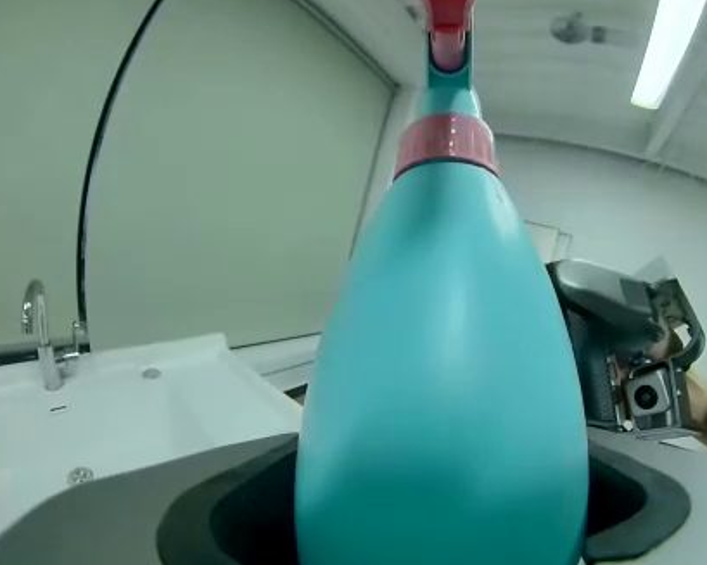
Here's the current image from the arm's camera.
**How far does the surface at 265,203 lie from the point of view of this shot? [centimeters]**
It's 168.4 centimeters away.

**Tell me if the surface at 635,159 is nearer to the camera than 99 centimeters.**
No.

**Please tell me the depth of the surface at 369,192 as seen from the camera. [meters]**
Approximately 2.276 meters.

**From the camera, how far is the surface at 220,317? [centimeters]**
167.7 centimeters, roughly.

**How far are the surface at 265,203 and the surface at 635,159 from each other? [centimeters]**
Straight line: 323.4 centimeters.

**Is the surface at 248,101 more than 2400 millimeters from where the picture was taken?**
No.

